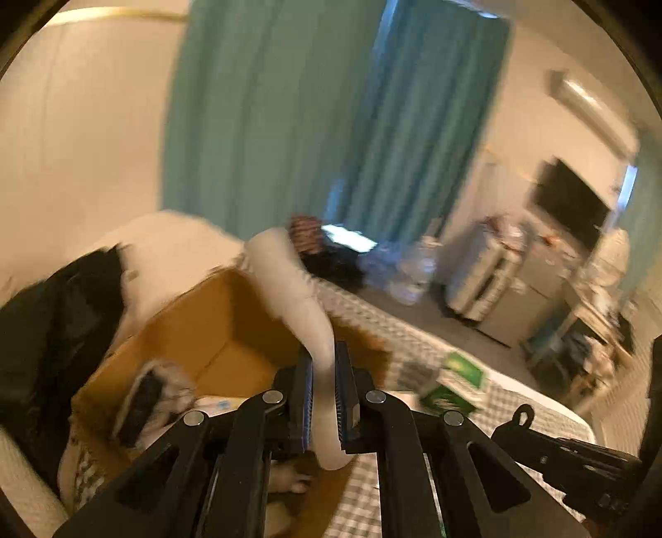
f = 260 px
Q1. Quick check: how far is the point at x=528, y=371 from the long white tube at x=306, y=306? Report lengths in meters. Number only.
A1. 2.11

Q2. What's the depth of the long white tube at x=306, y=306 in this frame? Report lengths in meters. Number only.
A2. 0.12

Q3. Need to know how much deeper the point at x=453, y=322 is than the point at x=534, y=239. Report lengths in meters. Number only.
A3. 0.43

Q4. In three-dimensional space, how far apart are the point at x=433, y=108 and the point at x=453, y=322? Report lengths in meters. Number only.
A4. 1.53

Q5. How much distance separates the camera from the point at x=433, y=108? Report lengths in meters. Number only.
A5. 1.37

